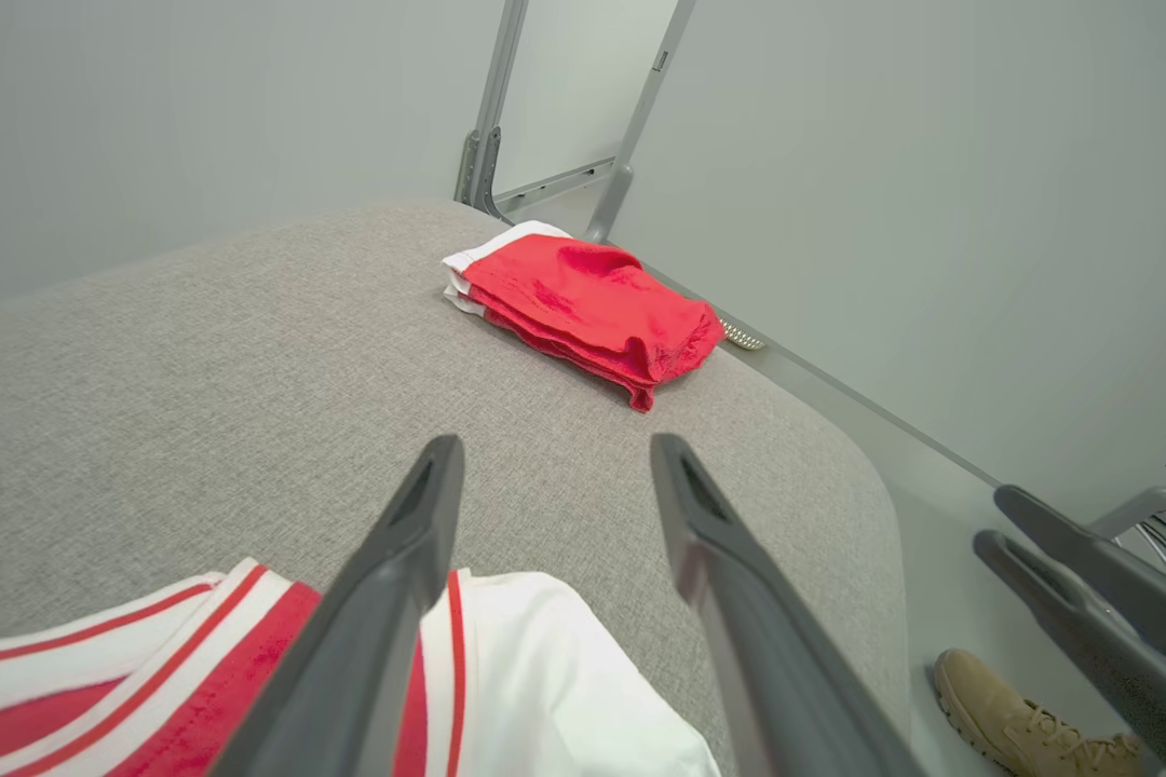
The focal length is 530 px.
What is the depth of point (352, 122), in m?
0.755
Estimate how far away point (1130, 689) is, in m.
0.137
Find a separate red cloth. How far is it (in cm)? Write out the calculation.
Pixel: (561, 289)
Opposite edges: (486, 246), (694, 367)
Apparent span = sqrt((694 - 486)^2 + (367 - 246)^2) = 241 px
Actual span: about 16.2 cm
Depth = focal length * actual span / apparent span = 530 * 16.2 / 241 = 35.6 cm
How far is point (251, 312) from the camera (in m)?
0.287
